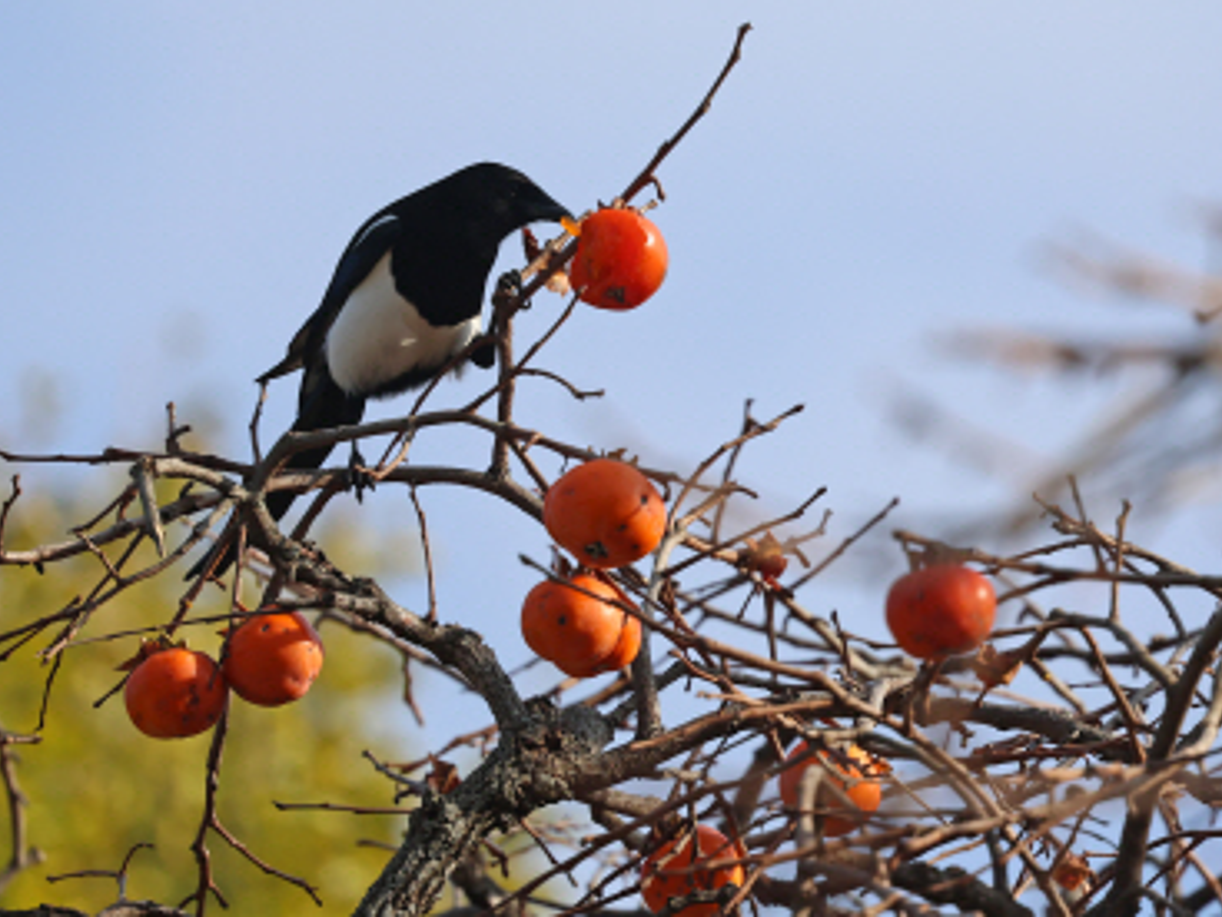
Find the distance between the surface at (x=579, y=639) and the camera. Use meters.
About 1.30 meters.
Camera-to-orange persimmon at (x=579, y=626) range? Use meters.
About 1.30 meters.
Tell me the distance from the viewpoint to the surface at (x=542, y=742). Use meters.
About 1.38 meters.
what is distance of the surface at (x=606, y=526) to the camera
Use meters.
About 1.26 meters.
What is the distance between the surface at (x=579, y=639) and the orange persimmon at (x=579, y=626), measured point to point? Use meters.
About 0.01 meters.
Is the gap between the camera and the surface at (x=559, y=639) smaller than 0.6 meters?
No.
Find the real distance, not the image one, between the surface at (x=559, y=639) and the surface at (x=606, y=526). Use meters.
About 0.09 meters.
